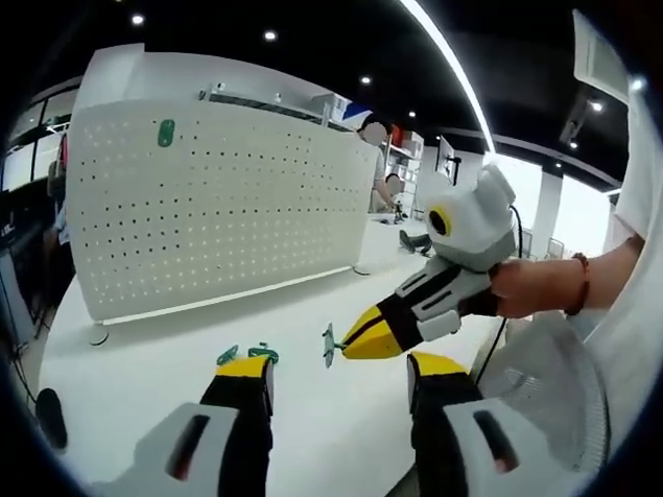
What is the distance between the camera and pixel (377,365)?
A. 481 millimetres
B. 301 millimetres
B
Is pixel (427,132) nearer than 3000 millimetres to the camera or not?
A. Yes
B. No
B
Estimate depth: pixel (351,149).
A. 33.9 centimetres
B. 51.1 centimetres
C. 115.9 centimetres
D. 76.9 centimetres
B
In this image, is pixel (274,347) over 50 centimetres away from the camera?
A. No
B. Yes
A
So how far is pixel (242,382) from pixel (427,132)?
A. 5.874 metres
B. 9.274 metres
A
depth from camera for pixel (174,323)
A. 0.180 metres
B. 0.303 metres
B
